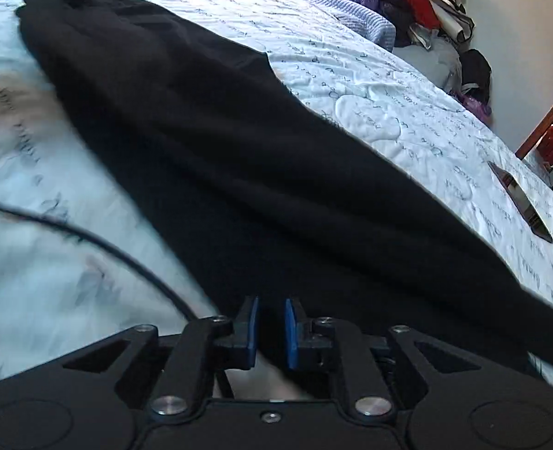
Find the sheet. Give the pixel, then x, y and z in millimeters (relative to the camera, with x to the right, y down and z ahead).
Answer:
[408, 112], at (194, -166, 461)

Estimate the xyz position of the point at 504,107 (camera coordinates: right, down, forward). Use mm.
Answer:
(1677, -866, 2005)

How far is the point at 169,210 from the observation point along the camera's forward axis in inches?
6.37

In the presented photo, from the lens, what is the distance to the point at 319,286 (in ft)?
0.547

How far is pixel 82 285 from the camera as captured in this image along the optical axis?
130 mm

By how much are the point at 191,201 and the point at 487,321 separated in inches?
8.35

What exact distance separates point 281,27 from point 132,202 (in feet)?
1.622

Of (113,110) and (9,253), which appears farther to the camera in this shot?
(113,110)

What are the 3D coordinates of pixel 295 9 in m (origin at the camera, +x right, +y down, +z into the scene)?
(0.045, -0.507, 0.691)

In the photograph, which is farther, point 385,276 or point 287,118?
point 287,118

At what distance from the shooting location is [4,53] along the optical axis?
21.3 cm

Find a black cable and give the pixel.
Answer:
(62, 223)

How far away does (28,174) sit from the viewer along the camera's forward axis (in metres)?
0.156

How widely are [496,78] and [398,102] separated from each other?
223.1cm

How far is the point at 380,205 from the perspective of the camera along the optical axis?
0.713 feet

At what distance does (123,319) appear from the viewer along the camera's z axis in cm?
12.9

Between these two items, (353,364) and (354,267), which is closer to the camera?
(353,364)

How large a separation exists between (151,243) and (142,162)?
4.9 centimetres

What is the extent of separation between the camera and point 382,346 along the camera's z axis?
0.086 metres

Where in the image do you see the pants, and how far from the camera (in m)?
(270, 168), 0.209 m
